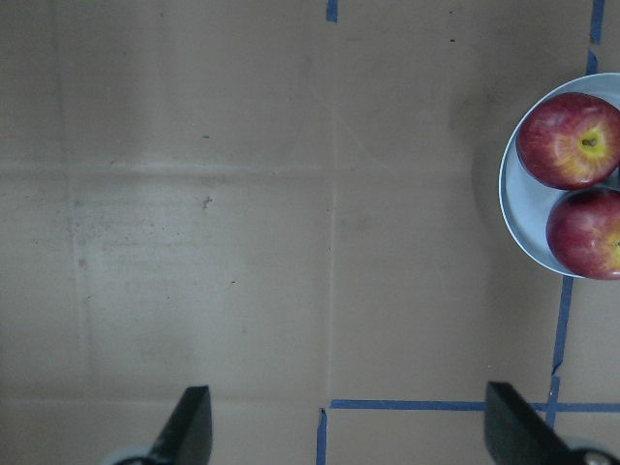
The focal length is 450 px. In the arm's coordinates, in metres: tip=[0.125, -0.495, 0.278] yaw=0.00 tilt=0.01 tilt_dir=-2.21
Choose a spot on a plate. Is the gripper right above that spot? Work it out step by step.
Plate: pixel (526, 201)
Spot straight below the gripper: (328, 262)
Gap right in the picture ~ 0.180 m
Gap up in the picture ~ 0.054 m
Picture right, in the arm's axes = (cos(yaw), sin(yaw)) = (cos(0.00), sin(0.00)) = (1.000, 0.000)
Picture up, in the arm's axes = (-sin(yaw), cos(yaw)) = (0.000, 1.000)
Move = gap right * picture right + gap up * picture up = 0.180 * (1.000, 0.000) + 0.054 * (0.000, 1.000) = (0.180, 0.054) m
Target = tip + move = (0.125, -0.495) + (0.180, 0.054) = (0.305, -0.441) m
Distance to move = sqrt(0.180**2 + 0.054**2) = 0.188 m
Lined up (within 0.02 m)? 0.188 >= 0.02, so no
